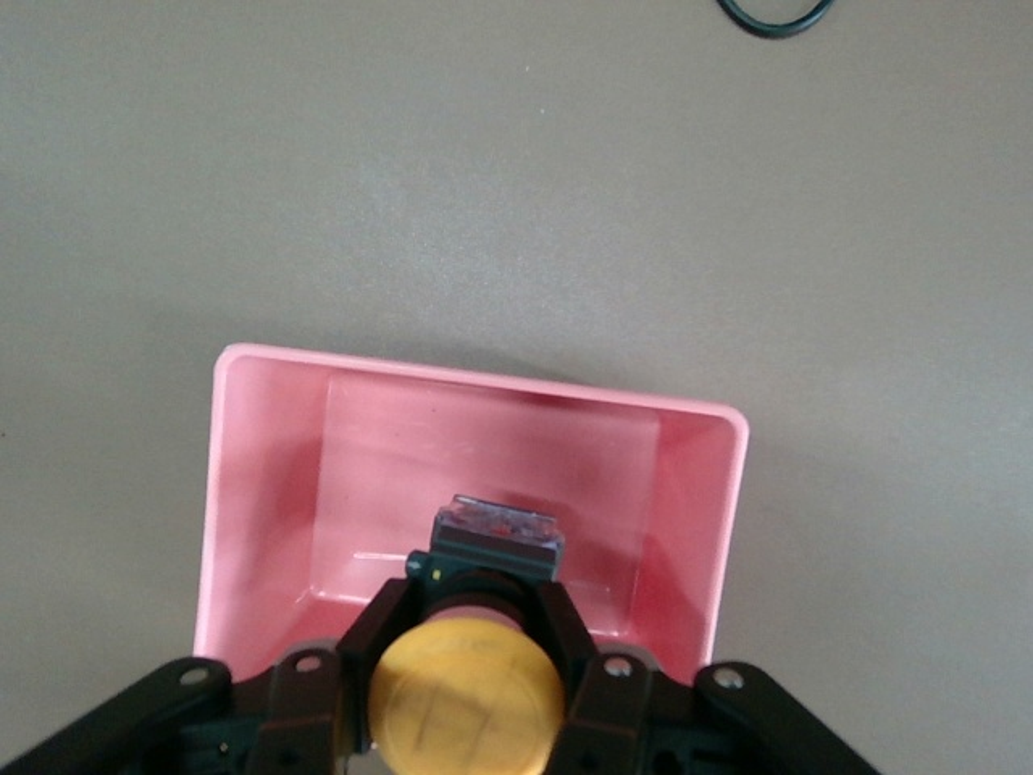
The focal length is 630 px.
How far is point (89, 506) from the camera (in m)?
0.244
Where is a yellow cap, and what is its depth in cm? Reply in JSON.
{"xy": [464, 693], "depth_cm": 11.7}
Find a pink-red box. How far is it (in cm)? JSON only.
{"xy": [342, 451], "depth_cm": 23.6}
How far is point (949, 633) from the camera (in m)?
0.240
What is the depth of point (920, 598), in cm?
23.9
